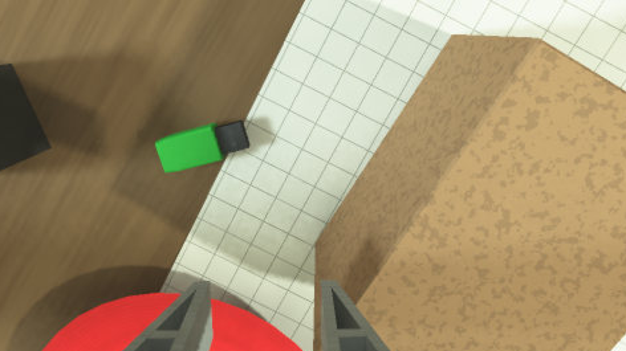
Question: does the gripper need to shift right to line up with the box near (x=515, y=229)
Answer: Yes

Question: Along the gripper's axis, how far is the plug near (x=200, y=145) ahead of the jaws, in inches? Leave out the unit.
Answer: 2.8

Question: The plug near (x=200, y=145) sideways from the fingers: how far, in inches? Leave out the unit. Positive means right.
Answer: -1.3

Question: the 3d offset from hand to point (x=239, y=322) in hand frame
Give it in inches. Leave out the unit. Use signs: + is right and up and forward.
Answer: [-0.7, -2.0, 2.7]

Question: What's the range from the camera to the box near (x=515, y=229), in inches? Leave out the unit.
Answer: 4.6

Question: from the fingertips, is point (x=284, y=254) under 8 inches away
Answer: Yes

